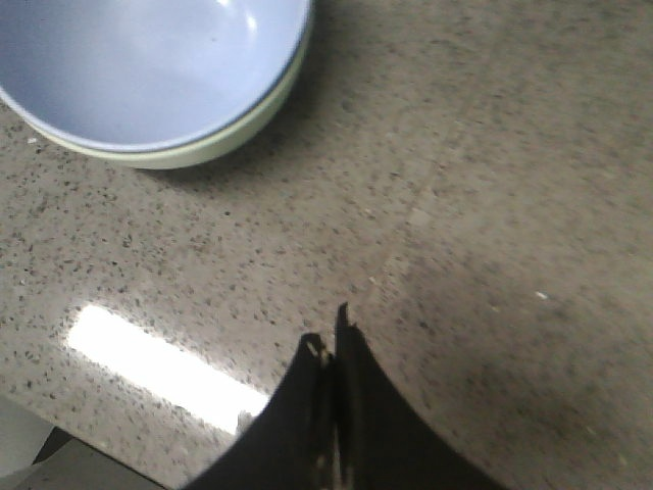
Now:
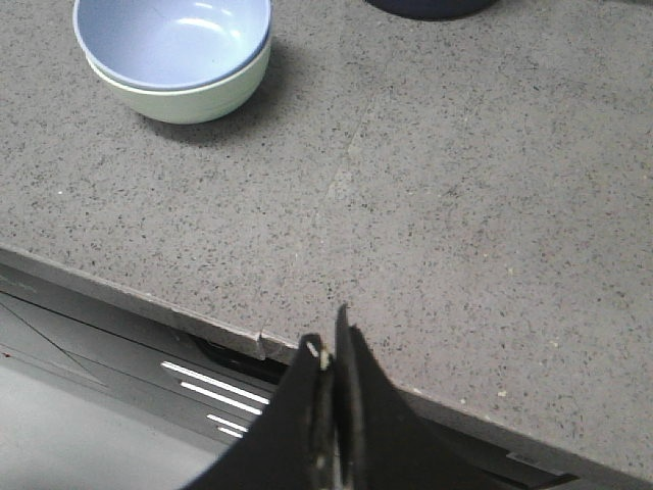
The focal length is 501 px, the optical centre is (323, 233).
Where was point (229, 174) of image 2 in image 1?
[226, 245]
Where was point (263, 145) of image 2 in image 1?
[282, 196]
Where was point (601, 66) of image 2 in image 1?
out of view
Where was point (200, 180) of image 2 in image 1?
[183, 253]
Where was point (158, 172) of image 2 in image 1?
[123, 232]
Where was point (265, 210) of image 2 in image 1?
[275, 317]
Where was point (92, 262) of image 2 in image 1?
[27, 384]
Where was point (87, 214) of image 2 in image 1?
[21, 302]
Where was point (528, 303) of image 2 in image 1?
out of view
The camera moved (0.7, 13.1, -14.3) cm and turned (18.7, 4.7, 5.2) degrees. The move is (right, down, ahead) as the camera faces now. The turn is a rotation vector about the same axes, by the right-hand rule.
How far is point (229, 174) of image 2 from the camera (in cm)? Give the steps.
Match in image 1: (226, 245)
Lens distortion: small
Corrected for the turn = (226, 245) rotated by (-18.7, -4.7, -5.2) degrees = (184, 430)
Shift in y = 430 − 174 = 256 px
Pixels from centre = 430 − 233 = 197 px
Depth = (focal length × move down − pixels from centre × move ahead) / shift = (501 × 13.1 − 197 × (-14.3)) / 256 = (6563.1 − (-2817.1)) / 256 = 9380.2 / 256 = 36.6 cm
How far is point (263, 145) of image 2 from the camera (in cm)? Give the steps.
Match in image 1: (282, 196)
Lens distortion: small
Corrected for the turn = (282, 196) rotated by (-18.7, -4.7, -5.2) degrees = (242, 369)
Shift in y = 369 − 145 = 224 px
Pixels from centre = 369 − 233 = 136 px
Depth = (focal length × move down − pixels from centre × move ahead) / shift = (501 × 13.1 − 136 × (-14.3)) / 224 = (6563.1 − (-1944.8)) / 224 = 8507.9 / 224 = 38.0 cm
